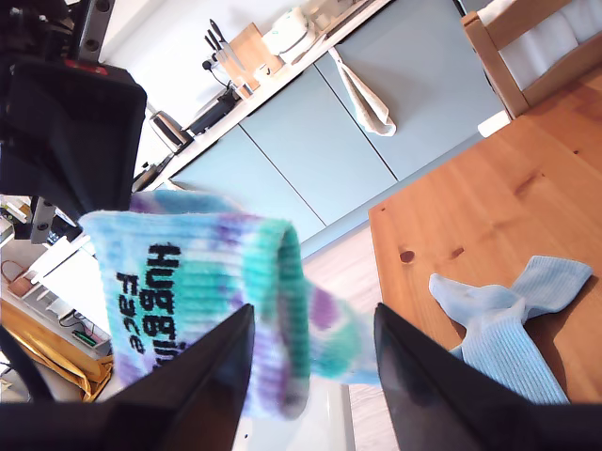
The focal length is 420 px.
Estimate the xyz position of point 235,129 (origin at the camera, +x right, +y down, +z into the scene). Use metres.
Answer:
(-0.344, -0.472, 2.037)

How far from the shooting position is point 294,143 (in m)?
2.076

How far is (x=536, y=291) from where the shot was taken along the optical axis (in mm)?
452

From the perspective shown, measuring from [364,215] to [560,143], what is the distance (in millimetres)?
1676

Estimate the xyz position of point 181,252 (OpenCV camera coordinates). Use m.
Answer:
(-0.046, 0.009, 0.154)

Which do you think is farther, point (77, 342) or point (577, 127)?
point (77, 342)

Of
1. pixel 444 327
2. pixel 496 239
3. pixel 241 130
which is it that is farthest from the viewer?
pixel 241 130

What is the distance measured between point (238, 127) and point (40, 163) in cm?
189.3

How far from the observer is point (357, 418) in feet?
1.618

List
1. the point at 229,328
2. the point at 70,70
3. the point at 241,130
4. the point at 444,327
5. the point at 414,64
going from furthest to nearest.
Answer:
1. the point at 241,130
2. the point at 414,64
3. the point at 444,327
4. the point at 70,70
5. the point at 229,328

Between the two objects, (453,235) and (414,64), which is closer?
(453,235)

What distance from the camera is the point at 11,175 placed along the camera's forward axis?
210 millimetres

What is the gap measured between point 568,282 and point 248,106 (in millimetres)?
1693

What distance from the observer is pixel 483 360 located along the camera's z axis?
1.320 ft

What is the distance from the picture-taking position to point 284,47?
1.816 m

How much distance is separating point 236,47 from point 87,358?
240.6 centimetres

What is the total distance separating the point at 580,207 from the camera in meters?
0.510

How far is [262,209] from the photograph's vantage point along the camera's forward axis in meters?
2.276

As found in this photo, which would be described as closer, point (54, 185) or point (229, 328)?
point (229, 328)

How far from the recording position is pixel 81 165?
199 millimetres

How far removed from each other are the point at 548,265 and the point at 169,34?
1923mm

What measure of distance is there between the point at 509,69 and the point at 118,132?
725mm

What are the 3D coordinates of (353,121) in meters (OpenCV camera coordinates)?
(0.216, -0.501, 2.007)
